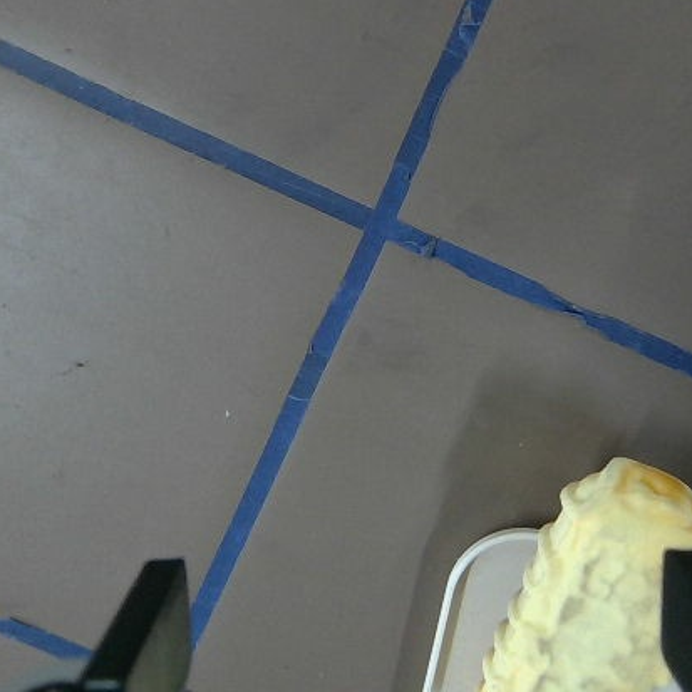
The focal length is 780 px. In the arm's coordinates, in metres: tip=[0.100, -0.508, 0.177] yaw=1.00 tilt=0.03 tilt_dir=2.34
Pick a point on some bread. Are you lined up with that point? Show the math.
Bread: pixel (580, 632)
Going straight down, the gripper lands at: (388, 387)
Error right in the picture ≈ 0.071 m
Error up in the picture ≈ -0.088 m
Picture right, in the arm's axes = (cos(yaw), sin(yaw)) = (cos(1.00), sin(1.00)) = (0.540, 0.841)
Picture up, in the arm's axes = (-sin(yaw), cos(yaw)) = (-0.841, 0.540)
Move = error right * picture right + error up * picture up = 0.071 * (0.540, 0.841) + (-0.088) * (-0.841, 0.540) = (0.112, 0.012) m
Target = tip + move = (0.100, -0.508) + (0.112, 0.012) = (0.212, -0.496) m
Length of the move = sqrt(0.112^2 + 0.012^2) = 0.113 m
Lined up (within 0.02 m)? 0.113 >= 0.02, so no
